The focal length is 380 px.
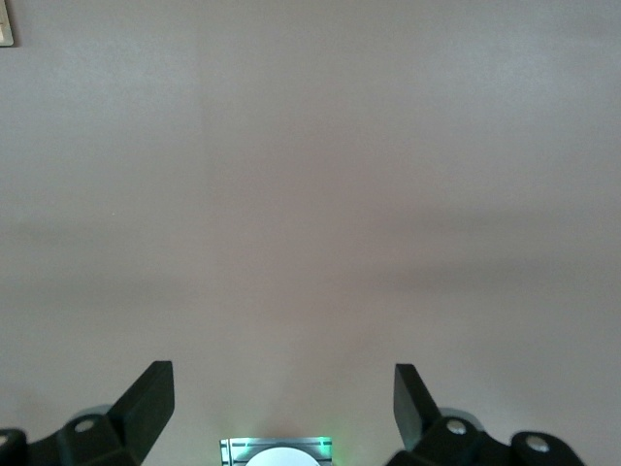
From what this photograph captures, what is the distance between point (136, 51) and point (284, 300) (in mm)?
399

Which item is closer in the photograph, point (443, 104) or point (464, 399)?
point (443, 104)

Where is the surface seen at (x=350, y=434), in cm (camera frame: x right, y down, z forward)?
(6.7, 35.2, 65.7)

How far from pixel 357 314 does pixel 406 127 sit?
288mm

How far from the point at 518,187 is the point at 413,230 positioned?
0.162m

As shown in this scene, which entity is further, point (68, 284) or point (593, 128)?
point (68, 284)

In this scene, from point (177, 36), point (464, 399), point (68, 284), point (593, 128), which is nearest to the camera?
point (177, 36)

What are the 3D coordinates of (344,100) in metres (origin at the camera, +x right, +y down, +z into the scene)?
(0.043, -0.180, 0.503)

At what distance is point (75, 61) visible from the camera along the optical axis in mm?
484

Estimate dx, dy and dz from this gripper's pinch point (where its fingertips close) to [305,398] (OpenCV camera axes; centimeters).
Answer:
(-0.2, 21.8, 47.1)

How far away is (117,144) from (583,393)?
2.777 feet

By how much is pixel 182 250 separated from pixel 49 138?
9.24 inches

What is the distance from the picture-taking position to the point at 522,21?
1.576ft

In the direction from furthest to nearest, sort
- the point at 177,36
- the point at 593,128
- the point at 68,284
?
the point at 68,284, the point at 593,128, the point at 177,36

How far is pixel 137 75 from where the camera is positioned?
0.489 meters

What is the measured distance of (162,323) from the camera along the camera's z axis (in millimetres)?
590

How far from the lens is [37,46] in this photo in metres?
0.478

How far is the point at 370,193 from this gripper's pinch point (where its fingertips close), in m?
0.404

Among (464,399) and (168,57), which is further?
(464,399)

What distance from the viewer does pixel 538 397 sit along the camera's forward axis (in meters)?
0.643

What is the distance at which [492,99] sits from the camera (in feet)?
1.660

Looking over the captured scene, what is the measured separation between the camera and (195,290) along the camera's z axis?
0.576m

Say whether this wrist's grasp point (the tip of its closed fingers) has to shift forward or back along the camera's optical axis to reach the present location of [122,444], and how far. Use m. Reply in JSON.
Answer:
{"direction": "back", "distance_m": 0.053}

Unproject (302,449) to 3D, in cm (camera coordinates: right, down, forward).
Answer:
(-1.9, 38.2, 66.4)

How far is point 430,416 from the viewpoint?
4.42 inches

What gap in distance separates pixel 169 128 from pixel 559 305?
2.127 ft

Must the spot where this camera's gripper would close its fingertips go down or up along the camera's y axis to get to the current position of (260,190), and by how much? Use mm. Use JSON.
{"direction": "up", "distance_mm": 122}
